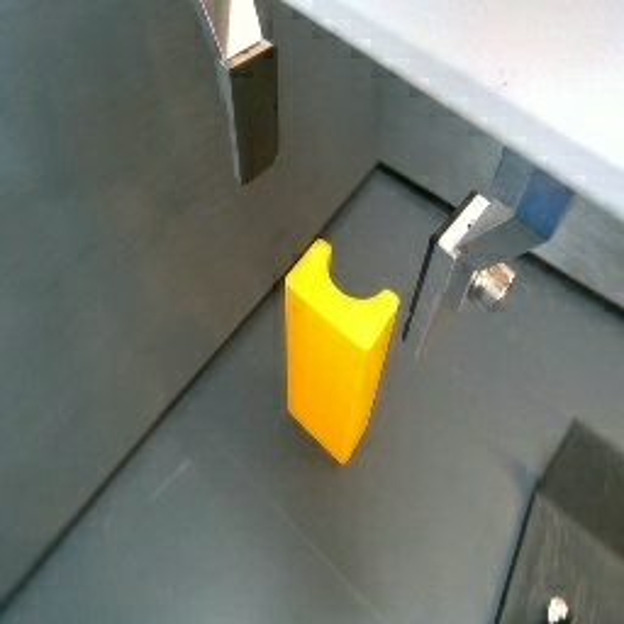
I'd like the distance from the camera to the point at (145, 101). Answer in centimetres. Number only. 24.2
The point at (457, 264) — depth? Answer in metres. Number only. 0.105
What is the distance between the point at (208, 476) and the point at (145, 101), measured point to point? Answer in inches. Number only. 7.2
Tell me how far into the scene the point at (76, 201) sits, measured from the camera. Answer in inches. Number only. 8.6
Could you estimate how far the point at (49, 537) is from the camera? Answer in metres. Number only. 0.210
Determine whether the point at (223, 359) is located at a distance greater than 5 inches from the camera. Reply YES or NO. YES
